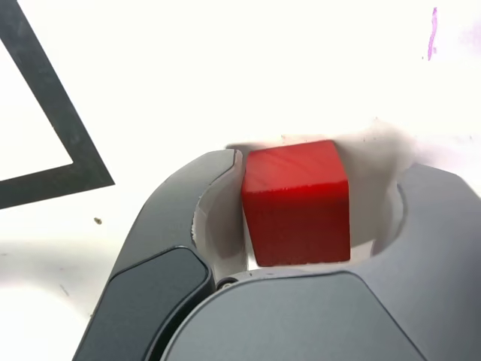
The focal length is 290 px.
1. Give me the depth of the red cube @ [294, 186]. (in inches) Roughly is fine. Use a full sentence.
The camera sees the red cube @ [294, 186] at a depth of 4 in.
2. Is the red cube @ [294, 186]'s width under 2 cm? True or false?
False
